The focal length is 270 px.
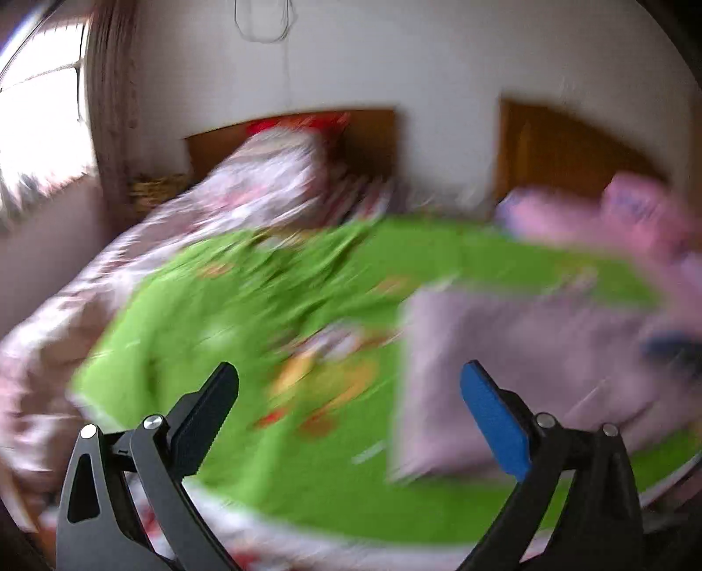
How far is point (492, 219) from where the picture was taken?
1237 mm

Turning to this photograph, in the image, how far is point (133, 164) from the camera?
1.53m

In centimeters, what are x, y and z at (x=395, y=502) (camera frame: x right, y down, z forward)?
(3.6, 17.0, 16.8)

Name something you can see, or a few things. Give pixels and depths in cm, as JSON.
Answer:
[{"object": "green sheet", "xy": [263, 307], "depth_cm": 35.4}]

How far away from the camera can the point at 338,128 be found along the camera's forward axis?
139.9cm

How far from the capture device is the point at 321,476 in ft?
0.62

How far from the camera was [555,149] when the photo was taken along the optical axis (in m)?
1.12

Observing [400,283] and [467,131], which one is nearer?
[400,283]

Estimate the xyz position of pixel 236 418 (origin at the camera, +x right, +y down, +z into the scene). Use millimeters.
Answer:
(-117, 131, 240)

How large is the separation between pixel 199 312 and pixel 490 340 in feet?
1.19

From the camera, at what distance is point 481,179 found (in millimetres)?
1506

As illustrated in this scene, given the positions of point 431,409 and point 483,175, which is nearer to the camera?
point 431,409

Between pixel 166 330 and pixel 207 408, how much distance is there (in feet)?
1.04

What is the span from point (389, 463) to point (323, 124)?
1.58 meters

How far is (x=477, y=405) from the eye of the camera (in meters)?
0.10

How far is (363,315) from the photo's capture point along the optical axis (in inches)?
13.83

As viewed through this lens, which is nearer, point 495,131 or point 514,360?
point 514,360

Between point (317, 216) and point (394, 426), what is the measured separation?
102.9 cm
